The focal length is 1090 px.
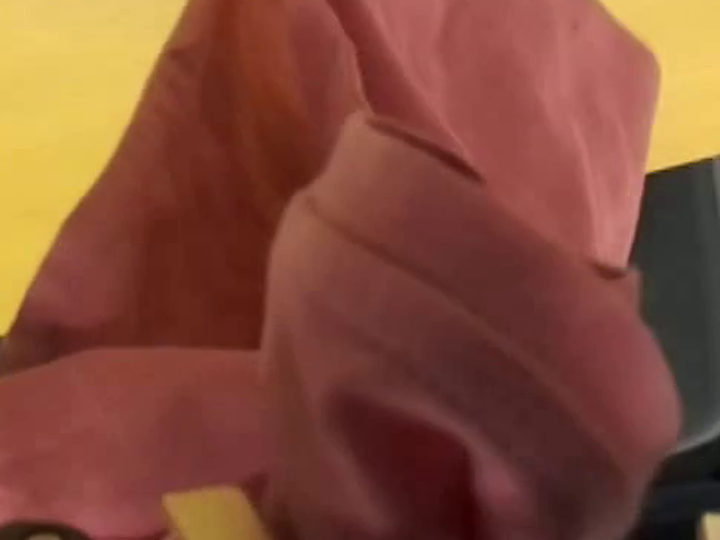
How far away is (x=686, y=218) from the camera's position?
33.01 inches

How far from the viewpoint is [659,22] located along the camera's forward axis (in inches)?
27.28

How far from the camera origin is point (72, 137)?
29.48 inches

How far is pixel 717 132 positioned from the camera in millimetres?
801

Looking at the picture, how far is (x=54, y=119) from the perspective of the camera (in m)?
0.731

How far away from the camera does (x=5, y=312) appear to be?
979 mm

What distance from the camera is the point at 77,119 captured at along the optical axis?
0.733m

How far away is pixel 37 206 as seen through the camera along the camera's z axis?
0.821 meters
